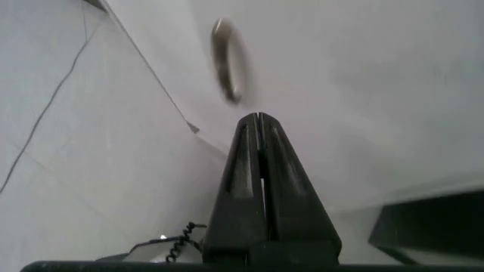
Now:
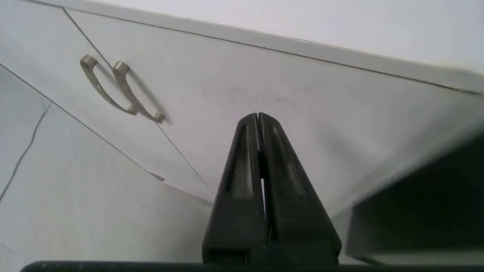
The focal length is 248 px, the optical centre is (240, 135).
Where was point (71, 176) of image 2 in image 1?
[105, 111]
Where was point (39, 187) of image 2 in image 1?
[74, 116]
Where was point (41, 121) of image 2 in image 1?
[82, 50]
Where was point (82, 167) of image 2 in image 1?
[117, 104]
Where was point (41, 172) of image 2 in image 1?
[78, 102]
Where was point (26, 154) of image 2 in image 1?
[65, 81]
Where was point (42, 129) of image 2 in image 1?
[82, 59]
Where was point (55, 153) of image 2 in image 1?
[92, 85]
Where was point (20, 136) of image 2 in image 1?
[61, 62]
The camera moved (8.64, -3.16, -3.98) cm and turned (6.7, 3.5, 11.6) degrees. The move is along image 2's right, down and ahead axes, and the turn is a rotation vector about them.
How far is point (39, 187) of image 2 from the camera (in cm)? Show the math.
Same point in image 1: (74, 116)
Lens distortion: small
Corrected for the turn = (74, 116) rotated by (-6.7, -3.5, -11.6) degrees = (53, 182)
Shift in x = 53 - 39 = 14 px
Pixels from centre = 53 - 240 = -187 px
Depth = (focal length * move right - pixels from centre * move ahead) / shift = (248 * 8.64 - (-187) * (-3.98)) / 14 = (2142.72 - 744.26) / 14 = 1398.46 / 14 = 99.9 cm
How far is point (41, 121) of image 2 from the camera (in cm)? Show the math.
Same point in image 1: (82, 50)
Lens distortion: small
Corrected for the turn = (82, 50) rotated by (-6.7, -3.5, -11.6) degrees = (53, 113)
Shift in x = 53 - 41 = 12 px
Pixels from centre = 53 - 240 = -187 px
Depth = (focal length * move right - pixels from centre * move ahead) / shift = (248 * 8.64 - (-187) * (-3.98)) / 12 = (2142.72 - 744.26) / 12 = 1398.46 / 12 = 116.5 cm
